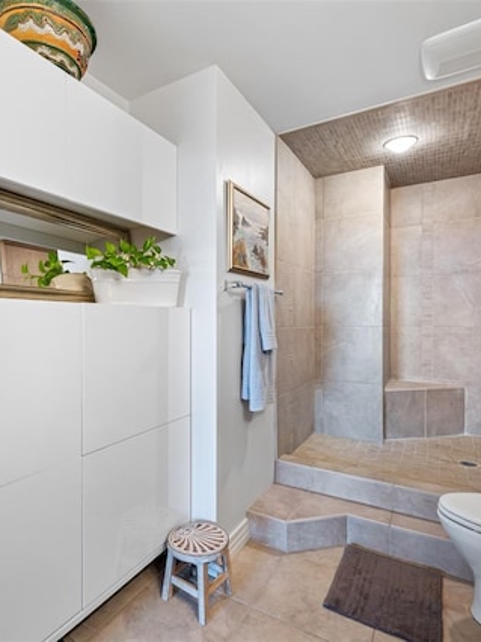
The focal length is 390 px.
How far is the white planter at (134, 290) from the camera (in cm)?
161.2
